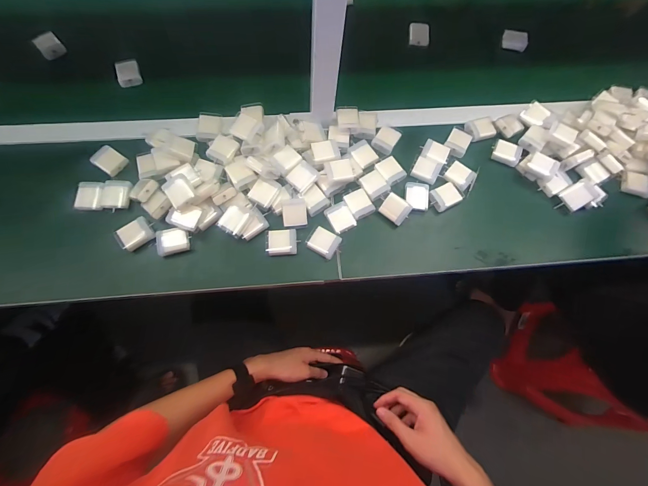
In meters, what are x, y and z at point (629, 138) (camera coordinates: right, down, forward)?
(0.563, -0.192, 0.585)

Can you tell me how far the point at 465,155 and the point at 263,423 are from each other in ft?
1.94

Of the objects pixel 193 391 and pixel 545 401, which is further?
pixel 545 401

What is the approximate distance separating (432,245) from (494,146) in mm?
244

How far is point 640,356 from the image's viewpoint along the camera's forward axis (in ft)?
2.48

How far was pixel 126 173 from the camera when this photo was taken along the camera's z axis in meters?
0.59

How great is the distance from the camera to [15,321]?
0.79 metres

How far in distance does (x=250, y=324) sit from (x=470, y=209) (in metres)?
0.68

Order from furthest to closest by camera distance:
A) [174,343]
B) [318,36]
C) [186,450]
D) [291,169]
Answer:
[174,343]
[291,169]
[318,36]
[186,450]

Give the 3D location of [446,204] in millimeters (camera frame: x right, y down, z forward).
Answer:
(219, -68, 569)

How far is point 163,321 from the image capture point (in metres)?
1.23

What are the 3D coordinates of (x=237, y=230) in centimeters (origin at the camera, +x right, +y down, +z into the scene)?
(-14.4, -2.1, 52.7)

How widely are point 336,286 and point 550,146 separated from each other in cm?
72.4

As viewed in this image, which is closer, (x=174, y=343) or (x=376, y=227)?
(x=376, y=227)

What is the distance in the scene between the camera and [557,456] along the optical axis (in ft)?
3.58

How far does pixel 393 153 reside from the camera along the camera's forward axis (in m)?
0.60

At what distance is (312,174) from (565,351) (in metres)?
1.12

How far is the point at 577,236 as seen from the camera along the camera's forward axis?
593 mm

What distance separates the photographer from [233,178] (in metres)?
0.54

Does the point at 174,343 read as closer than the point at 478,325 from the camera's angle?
No

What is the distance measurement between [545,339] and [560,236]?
0.72m

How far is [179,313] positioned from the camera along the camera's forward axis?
1279 mm

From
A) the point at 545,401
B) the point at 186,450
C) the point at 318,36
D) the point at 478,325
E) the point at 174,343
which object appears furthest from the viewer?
the point at 174,343
